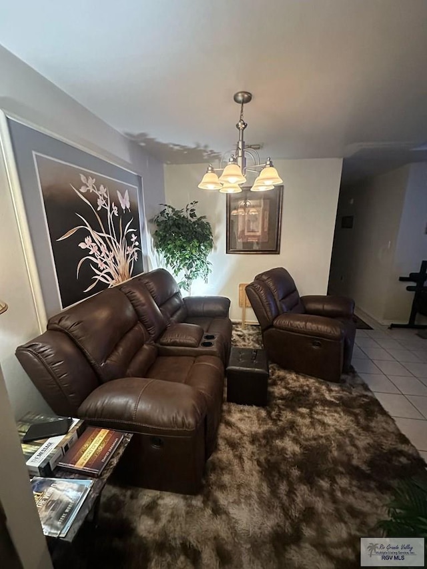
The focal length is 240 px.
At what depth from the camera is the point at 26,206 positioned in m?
1.32

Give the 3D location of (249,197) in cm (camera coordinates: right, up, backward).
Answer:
(49, 121, -327)

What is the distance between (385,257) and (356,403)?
2577 mm

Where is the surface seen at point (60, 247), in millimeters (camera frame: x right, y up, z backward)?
(-1011, 242, -1564)

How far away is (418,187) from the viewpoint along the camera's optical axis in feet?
10.5

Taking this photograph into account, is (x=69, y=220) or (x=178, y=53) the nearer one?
(x=178, y=53)

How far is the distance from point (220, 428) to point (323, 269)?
2553mm

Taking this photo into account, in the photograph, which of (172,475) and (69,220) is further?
(69,220)

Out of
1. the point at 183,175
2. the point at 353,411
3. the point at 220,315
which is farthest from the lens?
the point at 183,175

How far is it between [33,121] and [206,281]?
8.56ft

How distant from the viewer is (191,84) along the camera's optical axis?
1.43 m

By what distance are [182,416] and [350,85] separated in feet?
6.99

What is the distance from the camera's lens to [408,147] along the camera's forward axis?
2514 millimetres

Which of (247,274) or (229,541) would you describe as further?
(247,274)

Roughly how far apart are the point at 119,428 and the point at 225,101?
2.12 m

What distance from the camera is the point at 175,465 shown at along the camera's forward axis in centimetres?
127

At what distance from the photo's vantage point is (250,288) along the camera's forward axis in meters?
2.54

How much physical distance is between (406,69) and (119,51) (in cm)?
152

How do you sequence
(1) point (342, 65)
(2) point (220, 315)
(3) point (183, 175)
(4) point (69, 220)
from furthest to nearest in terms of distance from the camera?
(3) point (183, 175), (2) point (220, 315), (4) point (69, 220), (1) point (342, 65)

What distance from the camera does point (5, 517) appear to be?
56 cm

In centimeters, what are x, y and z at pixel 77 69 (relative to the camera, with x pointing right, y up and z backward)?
(-75, 118, -130)

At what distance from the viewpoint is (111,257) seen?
2.12 metres

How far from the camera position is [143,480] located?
53.3 inches
